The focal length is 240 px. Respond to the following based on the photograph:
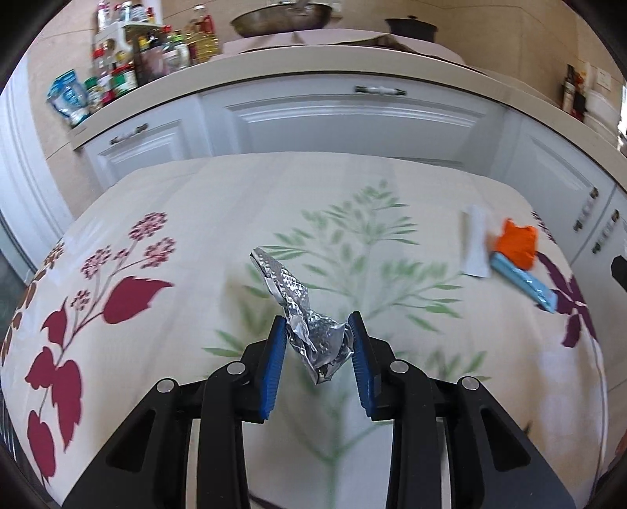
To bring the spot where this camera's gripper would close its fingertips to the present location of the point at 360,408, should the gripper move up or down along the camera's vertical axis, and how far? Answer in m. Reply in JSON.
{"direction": "down", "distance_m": 0.044}

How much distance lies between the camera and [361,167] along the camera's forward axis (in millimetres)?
293

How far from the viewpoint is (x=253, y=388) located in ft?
0.230

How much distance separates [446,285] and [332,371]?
11.3 cm

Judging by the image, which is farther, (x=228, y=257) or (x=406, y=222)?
(x=406, y=222)

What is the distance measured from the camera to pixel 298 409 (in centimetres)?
11.2

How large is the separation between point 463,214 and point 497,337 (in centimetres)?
14.5

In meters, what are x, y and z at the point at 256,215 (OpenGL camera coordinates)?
(-0.060, 0.046, -0.228)

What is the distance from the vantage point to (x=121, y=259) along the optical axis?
19.7cm

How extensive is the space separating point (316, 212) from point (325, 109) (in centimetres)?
36.8

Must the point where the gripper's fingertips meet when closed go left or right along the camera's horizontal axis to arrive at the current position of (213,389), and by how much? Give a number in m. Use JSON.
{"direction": "left", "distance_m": 0.032}

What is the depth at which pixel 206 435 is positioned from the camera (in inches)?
1.78

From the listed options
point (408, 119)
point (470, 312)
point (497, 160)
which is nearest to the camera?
point (470, 312)

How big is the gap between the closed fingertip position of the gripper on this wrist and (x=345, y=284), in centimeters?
4.8

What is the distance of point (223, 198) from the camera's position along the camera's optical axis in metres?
0.255

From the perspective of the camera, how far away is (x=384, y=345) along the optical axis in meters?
0.090

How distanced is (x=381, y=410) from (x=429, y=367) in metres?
0.079

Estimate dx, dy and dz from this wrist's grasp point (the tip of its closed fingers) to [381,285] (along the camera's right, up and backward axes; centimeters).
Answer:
(4.6, 1.9, -3.6)

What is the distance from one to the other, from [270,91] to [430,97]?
14.58 inches

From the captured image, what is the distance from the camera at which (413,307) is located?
15.3cm

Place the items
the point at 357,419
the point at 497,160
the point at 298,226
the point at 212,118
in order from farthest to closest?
the point at 497,160 → the point at 212,118 → the point at 298,226 → the point at 357,419

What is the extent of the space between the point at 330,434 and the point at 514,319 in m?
0.157

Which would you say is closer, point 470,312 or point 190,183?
point 470,312

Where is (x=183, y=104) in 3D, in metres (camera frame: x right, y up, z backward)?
(-0.288, 0.343, -0.378)

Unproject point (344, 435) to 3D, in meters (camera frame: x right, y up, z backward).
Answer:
(0.014, -0.090, -0.101)

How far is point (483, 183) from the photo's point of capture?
0.914 feet
